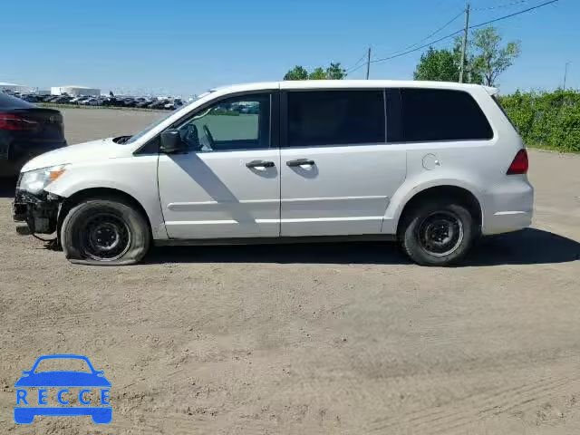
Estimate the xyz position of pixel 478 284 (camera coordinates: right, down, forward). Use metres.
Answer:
(1.85, 0.65, 5.42)

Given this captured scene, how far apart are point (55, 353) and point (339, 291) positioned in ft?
8.12

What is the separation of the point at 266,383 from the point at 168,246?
2.82m

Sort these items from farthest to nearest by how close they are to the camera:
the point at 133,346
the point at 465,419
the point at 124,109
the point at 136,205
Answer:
the point at 124,109, the point at 136,205, the point at 133,346, the point at 465,419

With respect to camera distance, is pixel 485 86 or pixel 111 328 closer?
pixel 111 328

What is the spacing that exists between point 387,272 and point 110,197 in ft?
9.54

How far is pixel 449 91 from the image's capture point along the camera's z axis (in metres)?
5.84

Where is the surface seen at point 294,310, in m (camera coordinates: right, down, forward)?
(0.03, 0.78, 4.62)

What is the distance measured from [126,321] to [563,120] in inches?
845

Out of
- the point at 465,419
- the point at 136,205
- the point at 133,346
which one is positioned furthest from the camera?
the point at 136,205

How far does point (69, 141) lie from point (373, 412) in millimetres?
16934

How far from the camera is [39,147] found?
28.4 feet

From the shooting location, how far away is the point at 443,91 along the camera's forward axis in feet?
19.2

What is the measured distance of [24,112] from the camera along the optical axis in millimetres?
8586

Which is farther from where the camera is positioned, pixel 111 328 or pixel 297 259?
pixel 297 259

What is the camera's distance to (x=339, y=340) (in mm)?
4070

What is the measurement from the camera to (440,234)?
587 cm

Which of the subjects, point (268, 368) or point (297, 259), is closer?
point (268, 368)

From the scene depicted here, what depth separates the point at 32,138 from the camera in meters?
8.56

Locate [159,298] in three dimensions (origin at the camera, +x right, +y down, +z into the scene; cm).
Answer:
(-112, 70, 477)

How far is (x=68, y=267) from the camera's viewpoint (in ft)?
17.9

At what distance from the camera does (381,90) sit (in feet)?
18.9

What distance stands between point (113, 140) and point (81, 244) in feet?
4.24
